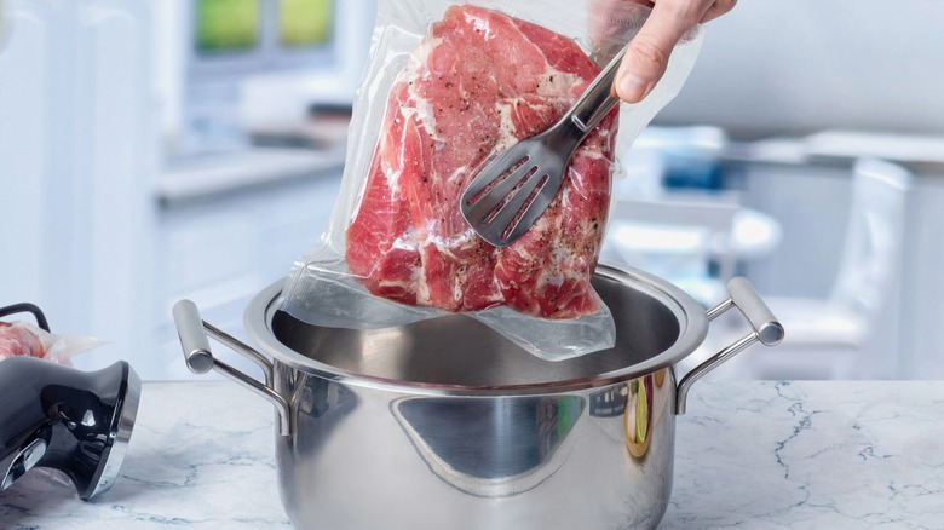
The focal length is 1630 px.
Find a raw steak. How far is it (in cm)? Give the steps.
Position in the image: (443, 156)
Opposite edges: (465, 309), (499, 13)
Size in the image = sqrt((499 - 465)^2 + (309 - 13)^2) = 298 px
Real size: about 17.1 cm
Distance from the camera = focal length * real size / size in the image = 1630 * 17.1 / 298 = 93.5 cm
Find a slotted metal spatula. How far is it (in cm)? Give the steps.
Position in the image: (535, 167)
Opposite edges: (477, 232), (625, 49)
Size in the image = sqrt((625 - 477)^2 + (232 - 49)^2) = 235 px
Real size: about 13.5 cm
Distance from the camera = focal length * real size / size in the image = 1630 * 13.5 / 235 = 93.6 cm
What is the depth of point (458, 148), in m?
0.933
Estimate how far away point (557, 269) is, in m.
0.951
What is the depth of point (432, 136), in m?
0.929
